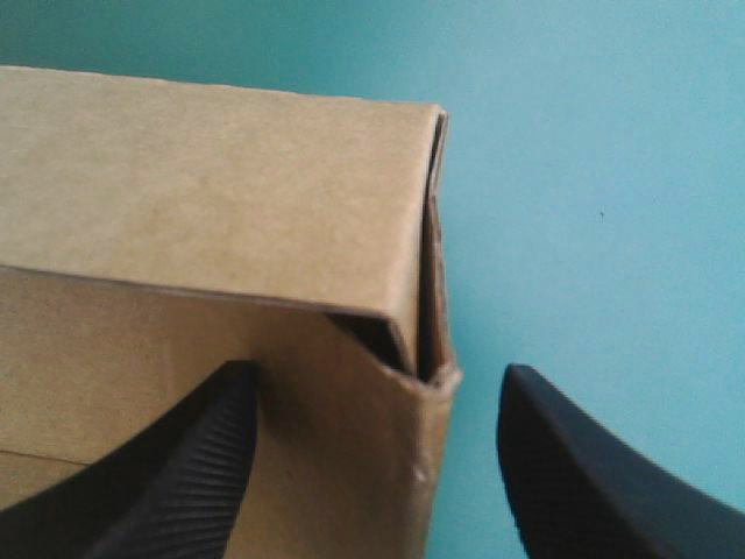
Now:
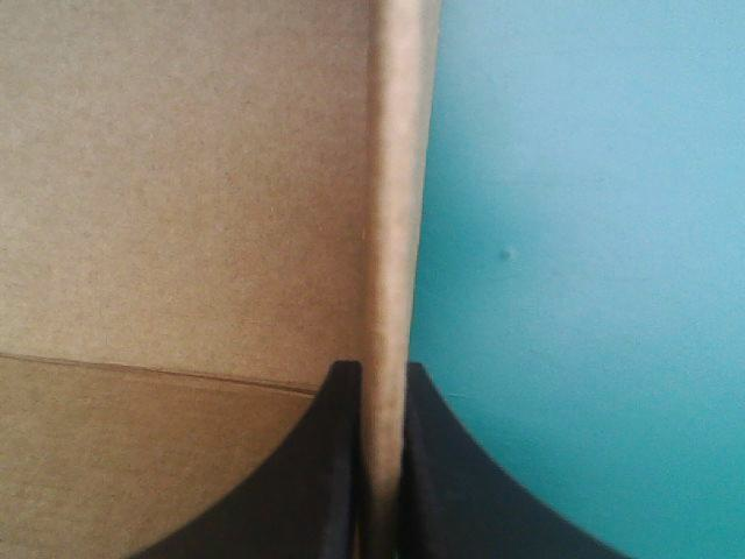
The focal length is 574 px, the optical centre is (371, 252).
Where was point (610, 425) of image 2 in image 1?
out of view
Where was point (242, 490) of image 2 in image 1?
on the gripper
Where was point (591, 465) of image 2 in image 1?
out of view
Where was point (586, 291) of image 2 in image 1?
out of view
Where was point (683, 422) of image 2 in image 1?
out of view
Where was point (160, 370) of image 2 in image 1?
out of view
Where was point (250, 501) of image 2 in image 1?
on the gripper
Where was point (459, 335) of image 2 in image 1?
out of view
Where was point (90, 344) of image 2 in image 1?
out of view
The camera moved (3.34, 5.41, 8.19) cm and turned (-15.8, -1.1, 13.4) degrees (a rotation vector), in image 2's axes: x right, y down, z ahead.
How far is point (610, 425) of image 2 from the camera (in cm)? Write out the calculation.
In image 1: out of view, so can't triangulate
Estimated depth ≈ 20.2 cm
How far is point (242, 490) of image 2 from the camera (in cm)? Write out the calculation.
In image 1: it moves with the camera, so can't triangulate
Estimated depth ≈ 7.3 cm
